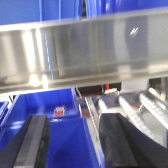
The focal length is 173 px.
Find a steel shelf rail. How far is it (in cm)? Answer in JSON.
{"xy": [71, 52], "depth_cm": 25.9}
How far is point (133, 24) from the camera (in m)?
0.249
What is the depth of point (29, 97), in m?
1.149
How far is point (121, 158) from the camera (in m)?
0.079
